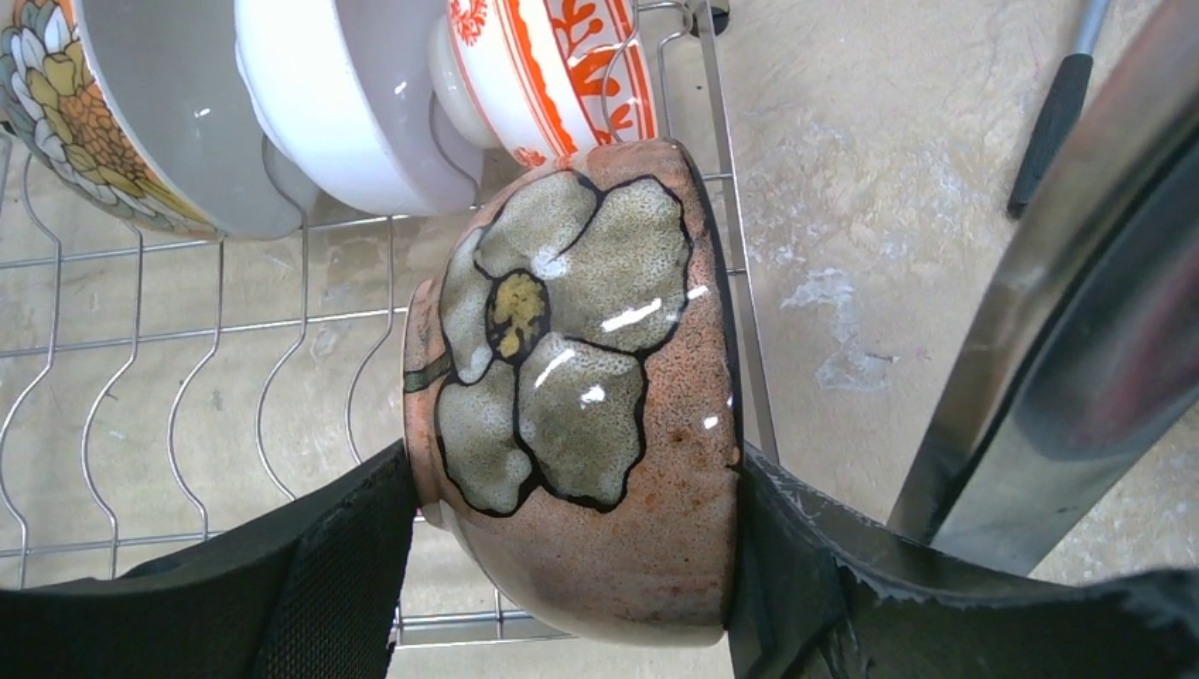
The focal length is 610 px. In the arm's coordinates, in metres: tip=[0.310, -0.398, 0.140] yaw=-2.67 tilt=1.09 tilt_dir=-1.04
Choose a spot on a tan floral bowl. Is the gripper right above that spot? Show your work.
Tan floral bowl: at (60, 116)
Going straight down, the gripper lands at: (577, 447)
Error right in the image: about -0.154 m
Error up in the image: about 0.096 m
Image right, in the arm's axes = (cos(yaw), sin(yaw)) = (cos(-2.67), sin(-2.67)) = (-0.891, -0.454)
Image up, in the arm's axes = (-sin(yaw), cos(yaw)) = (0.454, -0.891)
Move = error right * image right + error up * image up = -0.154 * (-0.891, -0.454) + 0.096 * (0.454, -0.891) = (0.181, -0.016) m
New position = tip + move = (0.310, -0.398) + (0.181, -0.016) = (0.491, -0.414) m
Distance to move = sqrt(0.181^2 + (-0.016)^2) = 0.182 m
Lined up (within 0.02 m)? 0.182 >= 0.02, so no
